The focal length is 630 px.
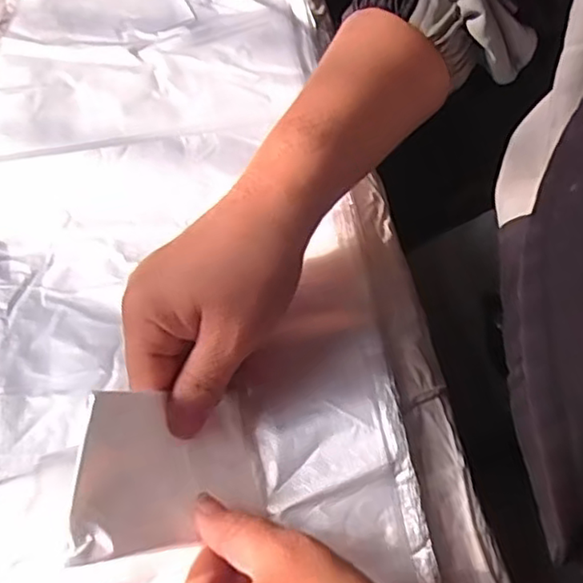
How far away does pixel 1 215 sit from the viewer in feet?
1.199

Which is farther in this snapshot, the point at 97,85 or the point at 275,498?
the point at 97,85

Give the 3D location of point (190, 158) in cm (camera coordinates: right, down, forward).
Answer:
(-5.9, -7.9, 37.4)

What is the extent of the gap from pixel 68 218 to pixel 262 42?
16.8 cm

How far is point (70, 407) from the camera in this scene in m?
0.320

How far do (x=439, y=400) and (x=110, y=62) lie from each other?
29.9 centimetres

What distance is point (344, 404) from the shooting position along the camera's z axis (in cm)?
30.2

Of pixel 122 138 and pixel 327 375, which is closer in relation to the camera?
pixel 327 375

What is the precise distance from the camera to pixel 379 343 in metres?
0.315

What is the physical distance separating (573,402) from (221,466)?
0.594ft

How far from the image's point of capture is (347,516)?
28.4 cm

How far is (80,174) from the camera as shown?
1.227 ft

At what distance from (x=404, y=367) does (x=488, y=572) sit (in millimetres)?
94

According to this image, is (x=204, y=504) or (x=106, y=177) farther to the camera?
(x=106, y=177)

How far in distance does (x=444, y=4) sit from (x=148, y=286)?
0.198m

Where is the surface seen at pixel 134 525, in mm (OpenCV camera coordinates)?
(-58, 87, 261)

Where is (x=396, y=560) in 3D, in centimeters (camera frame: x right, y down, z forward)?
(4.5, 11.0, 27.5)

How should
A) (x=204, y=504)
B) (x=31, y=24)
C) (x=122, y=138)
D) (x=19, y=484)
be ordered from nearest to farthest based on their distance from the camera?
(x=204, y=504)
(x=19, y=484)
(x=122, y=138)
(x=31, y=24)

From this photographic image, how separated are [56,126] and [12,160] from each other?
0.114 feet

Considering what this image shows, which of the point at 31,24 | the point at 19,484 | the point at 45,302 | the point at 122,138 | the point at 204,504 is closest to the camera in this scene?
the point at 204,504

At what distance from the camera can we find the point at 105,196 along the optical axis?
1.202 feet

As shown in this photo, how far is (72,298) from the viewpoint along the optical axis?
0.345 m

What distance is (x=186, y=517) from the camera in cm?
26.9
